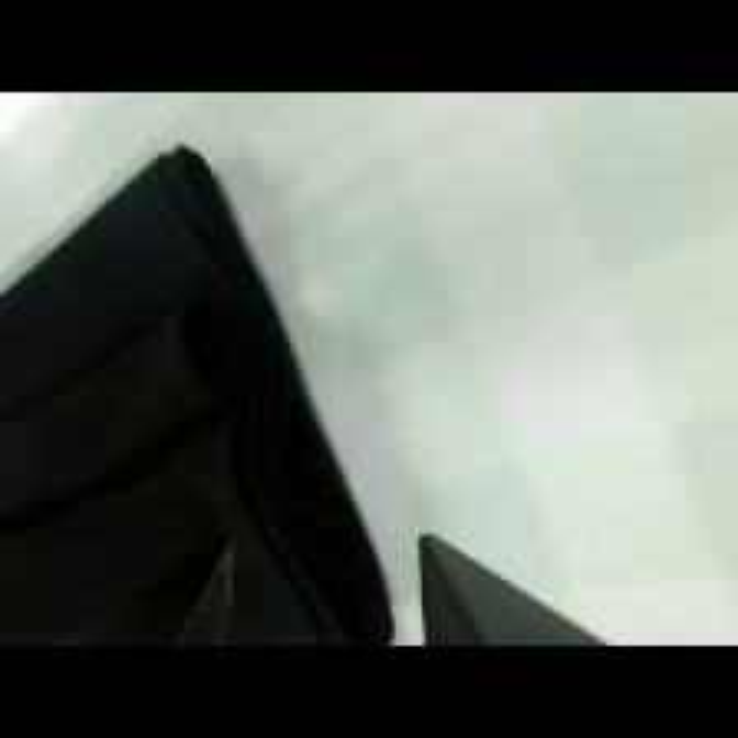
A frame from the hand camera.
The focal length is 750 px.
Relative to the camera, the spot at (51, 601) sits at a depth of 34.8 cm.
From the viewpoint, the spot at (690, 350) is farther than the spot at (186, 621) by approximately 4.1 cm.
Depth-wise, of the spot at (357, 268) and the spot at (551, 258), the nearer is the spot at (551, 258).
